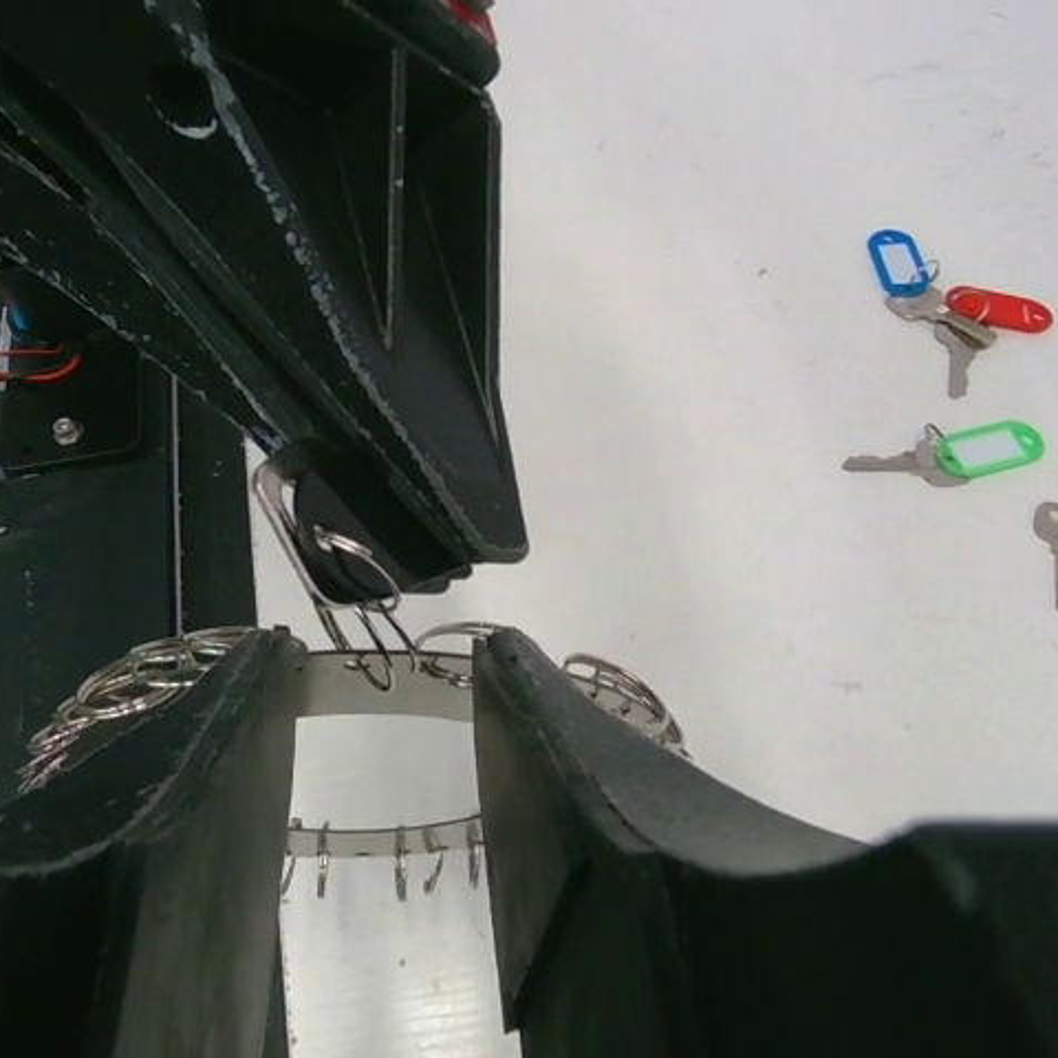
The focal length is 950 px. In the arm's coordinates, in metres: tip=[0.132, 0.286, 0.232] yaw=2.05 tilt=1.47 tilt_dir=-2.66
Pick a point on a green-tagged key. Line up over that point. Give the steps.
Green-tagged key: at (1003, 446)
Where the gripper would land: (388, 674)
Error right in the image: about 0.258 m
Error up in the image: about 0.199 m
Image right, in the arm's axes = (cos(yaw), sin(yaw)) = (cos(2.05), sin(2.05)) = (-0.461, 0.887)
Image up, in the arm's axes = (-sin(yaw), cos(yaw)) = (-0.887, -0.461)
Move = error right * image right + error up * image up = 0.258 * (-0.461, 0.887) + 0.199 * (-0.887, -0.461) = (-0.295, 0.137) m
Target = tip + move = (0.132, 0.286) + (-0.295, 0.137) = (-0.163, 0.423) m
Distance to move = sqrt((-0.295)^2 + 0.137^2) = 0.325 m
Lined up to begin with (within 0.02 m)? 0.325 >= 0.02, so no
